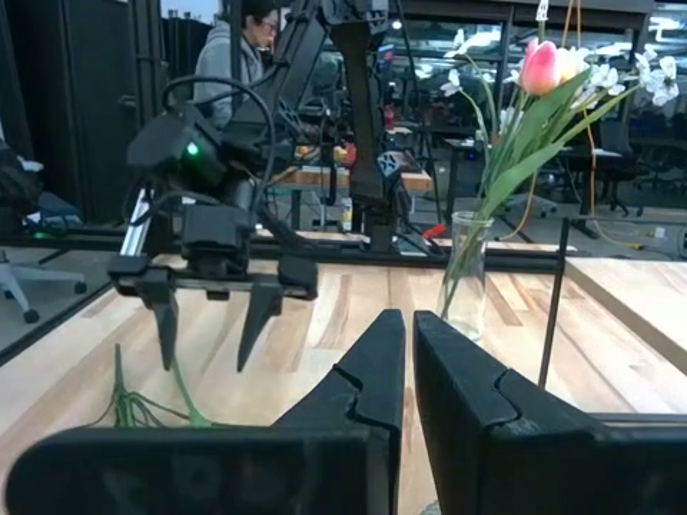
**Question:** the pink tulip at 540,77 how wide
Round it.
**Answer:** around 3 cm

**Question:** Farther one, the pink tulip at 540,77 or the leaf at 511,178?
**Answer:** the leaf

